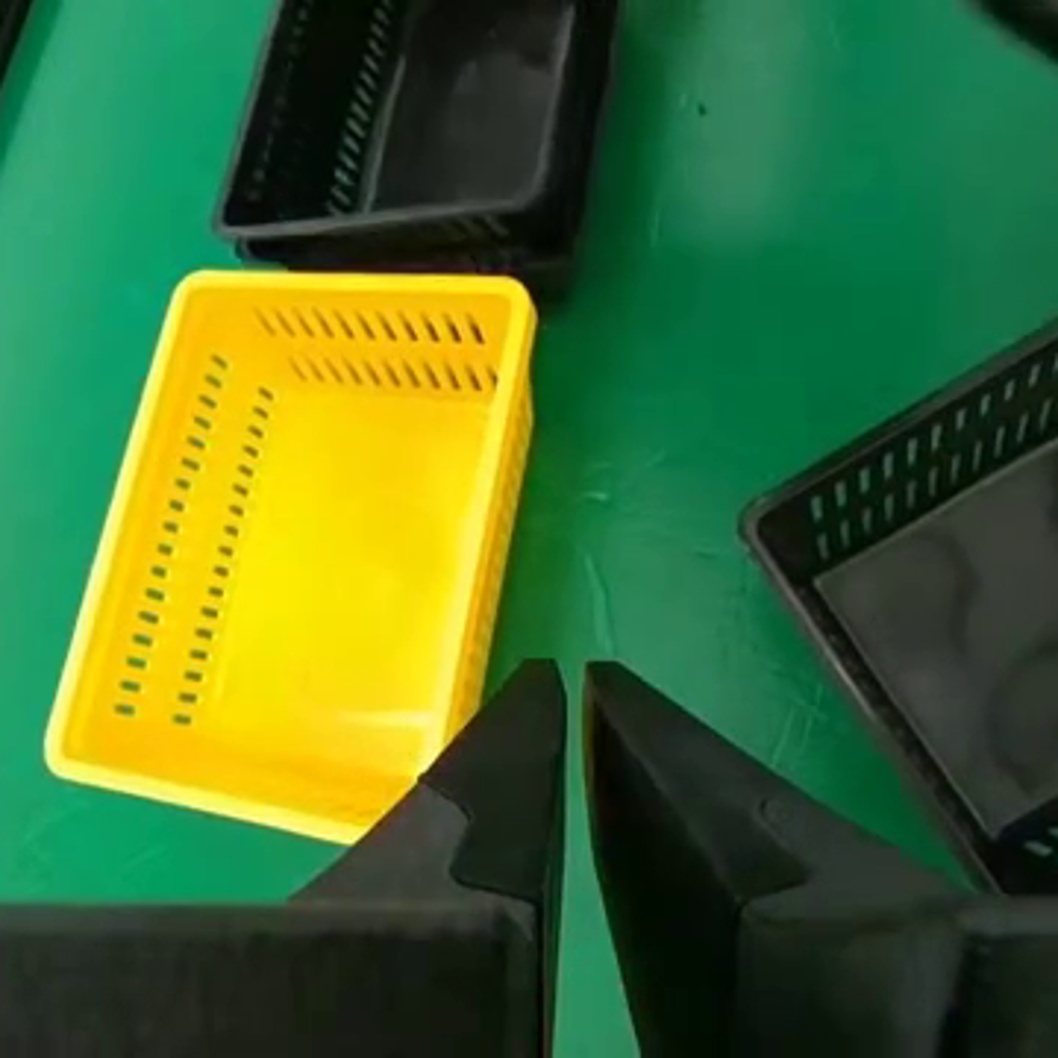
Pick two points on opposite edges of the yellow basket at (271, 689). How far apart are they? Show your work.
Physical span ≈ 15.5 cm
Edge pixels: (239, 818), (366, 278)
Apparent span = sqrt((366 - 239)^2 + (818 - 278)^2) = 555 px
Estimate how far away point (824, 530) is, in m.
0.26
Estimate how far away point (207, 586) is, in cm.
31.1
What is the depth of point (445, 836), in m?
0.06
